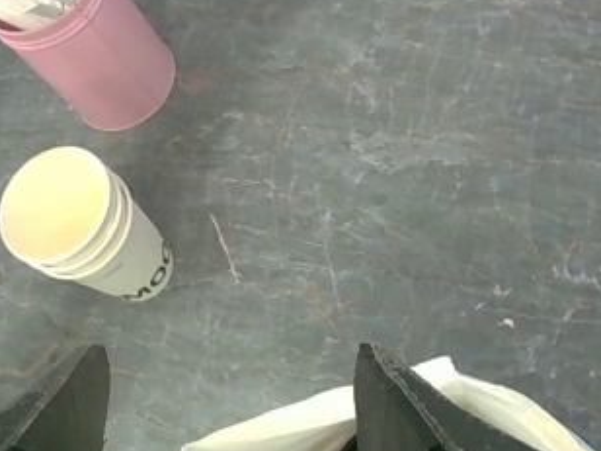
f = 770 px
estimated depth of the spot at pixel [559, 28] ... 635 mm
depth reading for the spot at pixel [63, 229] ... 514 mm
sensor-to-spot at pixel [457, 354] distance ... 559 mm
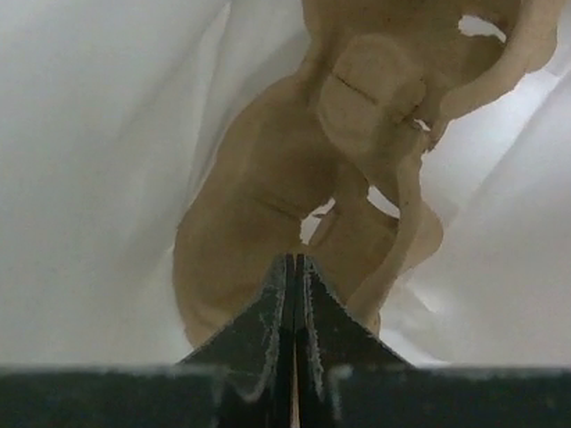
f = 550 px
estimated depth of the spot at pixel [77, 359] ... 329 mm
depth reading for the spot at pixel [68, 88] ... 234 mm
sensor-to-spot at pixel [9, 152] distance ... 250 mm
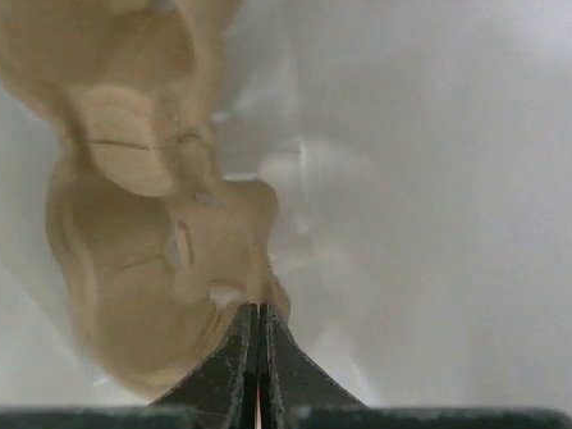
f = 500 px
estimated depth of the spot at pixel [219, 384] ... 85 mm
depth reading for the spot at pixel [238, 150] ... 241 mm
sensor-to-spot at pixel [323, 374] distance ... 91 mm
